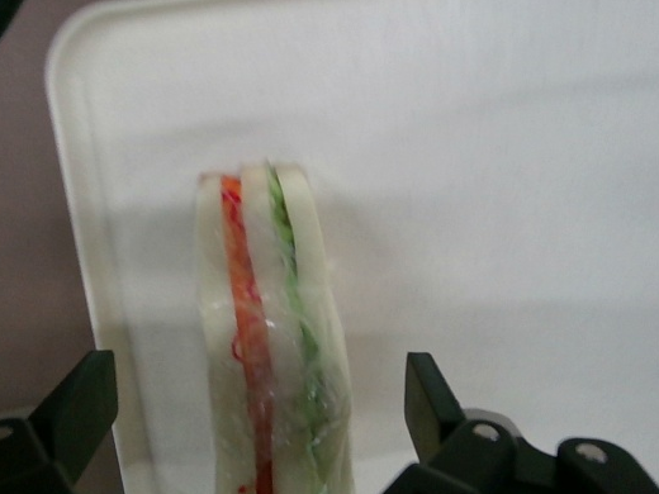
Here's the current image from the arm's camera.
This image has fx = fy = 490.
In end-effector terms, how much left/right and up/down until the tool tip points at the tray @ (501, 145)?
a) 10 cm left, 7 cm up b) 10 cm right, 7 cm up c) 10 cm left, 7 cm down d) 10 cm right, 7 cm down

b

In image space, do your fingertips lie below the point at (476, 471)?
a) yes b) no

b

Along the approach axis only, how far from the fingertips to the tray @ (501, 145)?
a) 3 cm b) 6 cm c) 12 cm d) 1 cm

b

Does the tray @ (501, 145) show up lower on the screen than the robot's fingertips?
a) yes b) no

b

